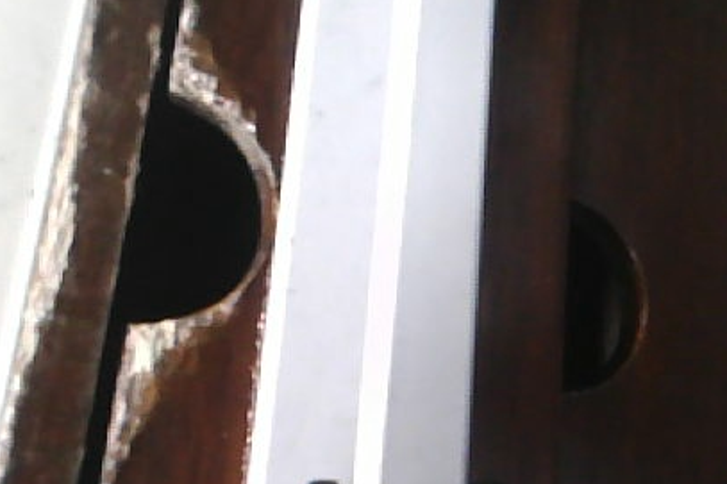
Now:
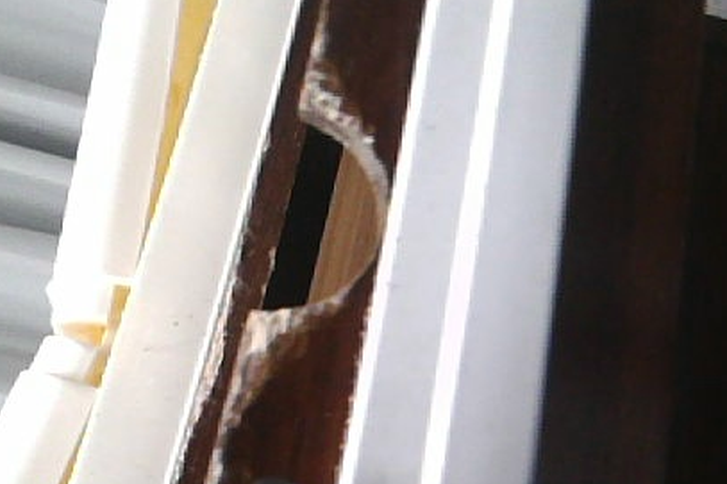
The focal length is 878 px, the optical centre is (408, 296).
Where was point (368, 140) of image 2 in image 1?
moved
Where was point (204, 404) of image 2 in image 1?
[43, 329]
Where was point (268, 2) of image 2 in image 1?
out of view
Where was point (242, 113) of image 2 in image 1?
out of view
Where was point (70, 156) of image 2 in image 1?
out of view
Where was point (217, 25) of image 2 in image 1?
out of view
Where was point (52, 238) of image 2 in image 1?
out of view
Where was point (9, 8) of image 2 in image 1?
out of view
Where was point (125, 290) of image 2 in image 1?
out of view
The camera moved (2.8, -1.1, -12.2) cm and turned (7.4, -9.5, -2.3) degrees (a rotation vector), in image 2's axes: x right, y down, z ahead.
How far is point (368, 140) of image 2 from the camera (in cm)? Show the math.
Same point in image 1: it moved, so can't triangulate
Depth ~ 14.6 cm
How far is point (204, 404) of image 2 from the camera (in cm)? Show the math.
Same point in image 1: (43, 329)
Lens distortion: small
Without the rotation = (43, 329) rotated by (-7.4, 9.5, 2.3) degrees = (198, 428)
Disparity in y = 428 - 404 = 24 px
Pixels from centre = 428 - 296 = 132 px
Depth = (focal length * move down - pixels from centre * move ahead) / disparity = (878 * (-1.1) - 132 * (-12.2)) / 24 = (-965.8 - (-1610.4)) / 24 = 644.6 / 24 = 26.9 cm
